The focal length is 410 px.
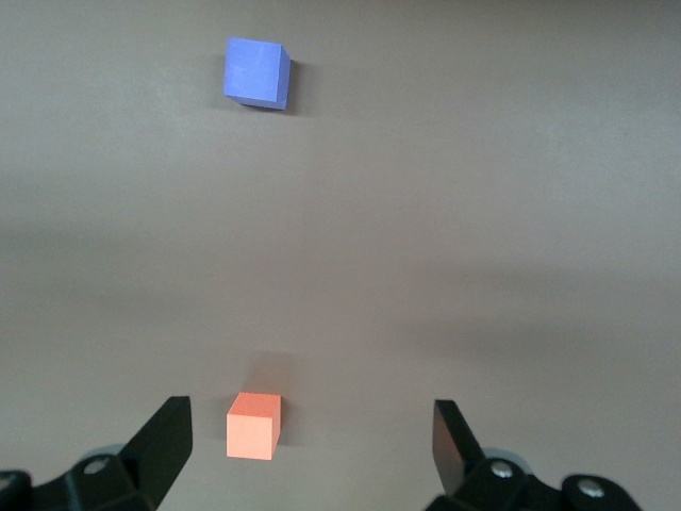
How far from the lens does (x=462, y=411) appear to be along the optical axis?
58.1 cm

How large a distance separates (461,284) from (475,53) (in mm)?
285

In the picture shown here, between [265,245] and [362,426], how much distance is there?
294 millimetres

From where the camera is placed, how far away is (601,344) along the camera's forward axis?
55.4 centimetres

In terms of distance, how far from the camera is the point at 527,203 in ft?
1.706

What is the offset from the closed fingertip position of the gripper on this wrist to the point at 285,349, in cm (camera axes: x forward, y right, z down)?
(40.7, -6.9, 6.8)

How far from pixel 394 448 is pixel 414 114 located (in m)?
0.463

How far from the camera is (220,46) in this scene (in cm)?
49.5

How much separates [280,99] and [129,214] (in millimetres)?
255

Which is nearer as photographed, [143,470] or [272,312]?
[143,470]

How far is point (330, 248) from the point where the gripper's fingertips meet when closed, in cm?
38.3

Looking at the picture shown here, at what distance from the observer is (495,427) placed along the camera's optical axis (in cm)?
58.4

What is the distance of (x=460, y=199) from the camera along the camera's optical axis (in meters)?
0.522

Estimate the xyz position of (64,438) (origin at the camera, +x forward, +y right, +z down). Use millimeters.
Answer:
(610, -417, 271)

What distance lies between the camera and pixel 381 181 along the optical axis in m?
0.520

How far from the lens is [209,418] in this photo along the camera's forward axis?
1.961ft

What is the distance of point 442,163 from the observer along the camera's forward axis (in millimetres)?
514

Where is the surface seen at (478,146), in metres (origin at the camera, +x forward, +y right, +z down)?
(0.508, 0.167, -0.137)

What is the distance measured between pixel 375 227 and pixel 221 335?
10.19 inches

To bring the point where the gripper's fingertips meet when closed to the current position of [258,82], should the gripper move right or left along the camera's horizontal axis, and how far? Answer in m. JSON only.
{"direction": "left", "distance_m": 0.081}

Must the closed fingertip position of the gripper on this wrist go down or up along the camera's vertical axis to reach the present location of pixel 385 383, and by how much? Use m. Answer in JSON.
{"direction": "down", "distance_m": 0.118}

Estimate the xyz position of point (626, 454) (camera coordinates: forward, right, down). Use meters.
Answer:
(0.586, 0.406, 0.283)

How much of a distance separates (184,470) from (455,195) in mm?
562

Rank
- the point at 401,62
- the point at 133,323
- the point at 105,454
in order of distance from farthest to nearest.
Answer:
the point at 133,323 > the point at 401,62 > the point at 105,454

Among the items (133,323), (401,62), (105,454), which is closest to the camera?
(105,454)

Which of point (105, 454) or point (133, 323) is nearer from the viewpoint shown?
point (105, 454)

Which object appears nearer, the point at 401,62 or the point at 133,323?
the point at 401,62
